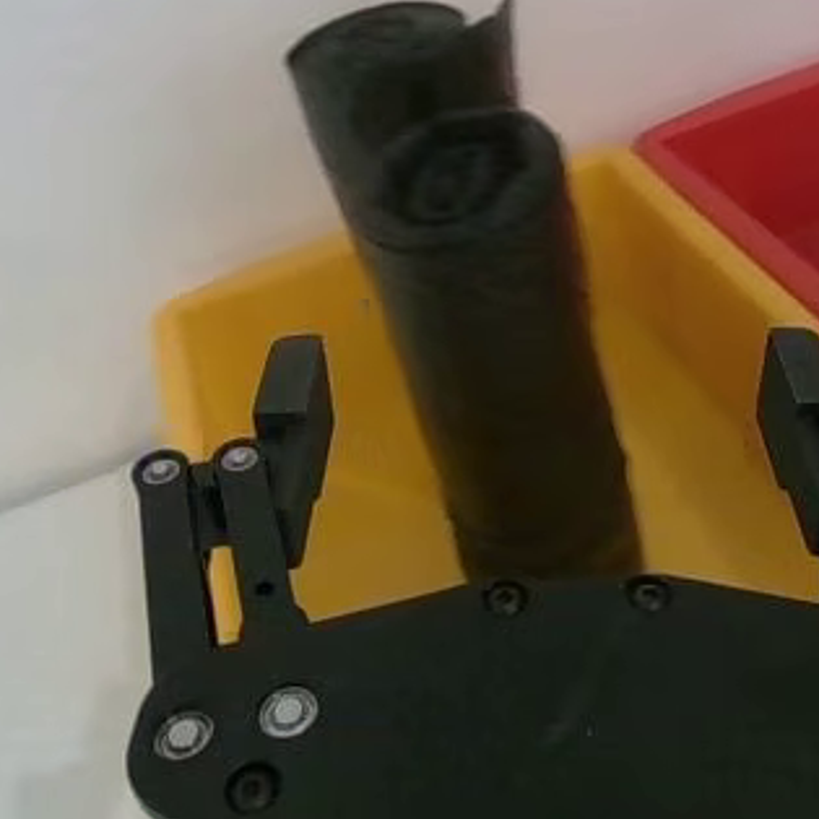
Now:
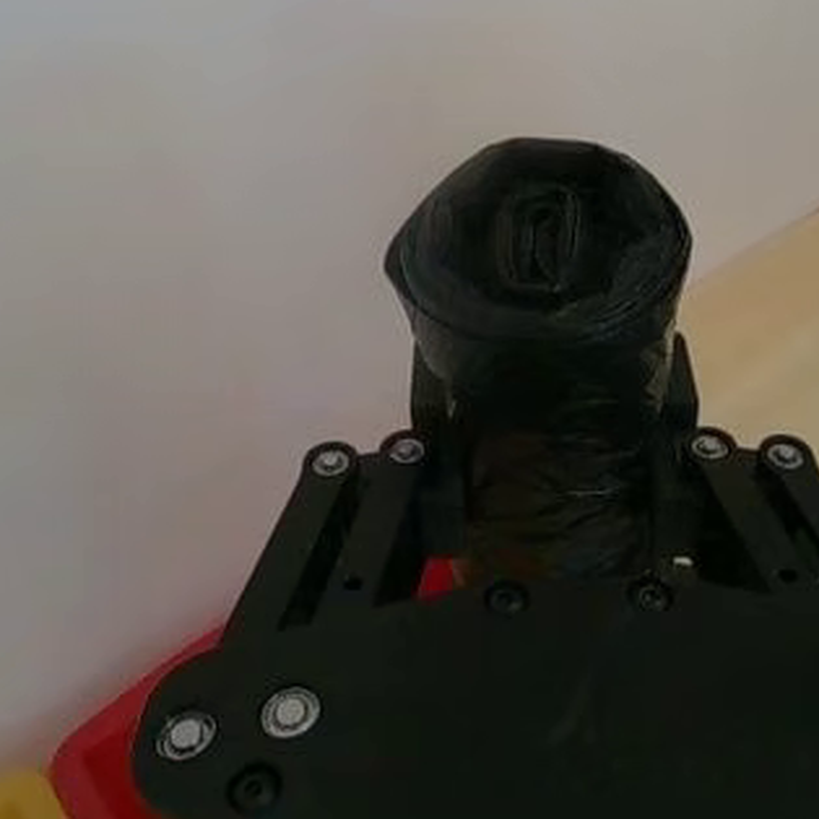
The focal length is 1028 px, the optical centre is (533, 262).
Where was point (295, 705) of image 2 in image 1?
on the gripper
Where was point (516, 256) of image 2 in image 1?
moved
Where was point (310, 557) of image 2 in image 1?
on the gripper
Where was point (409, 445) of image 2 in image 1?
on the gripper
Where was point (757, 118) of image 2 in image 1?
out of view
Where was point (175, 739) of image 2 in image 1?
on the gripper
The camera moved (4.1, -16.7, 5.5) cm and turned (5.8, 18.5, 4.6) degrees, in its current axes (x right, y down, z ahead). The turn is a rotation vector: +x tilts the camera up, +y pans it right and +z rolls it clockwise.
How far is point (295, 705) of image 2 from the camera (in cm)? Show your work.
Match in image 1: it moves with the camera, so can't triangulate
Depth by eye ~ 10.2 cm
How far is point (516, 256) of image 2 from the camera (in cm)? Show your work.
Match in image 1: it moved, so can't triangulate
Depth by eye ~ 14.7 cm
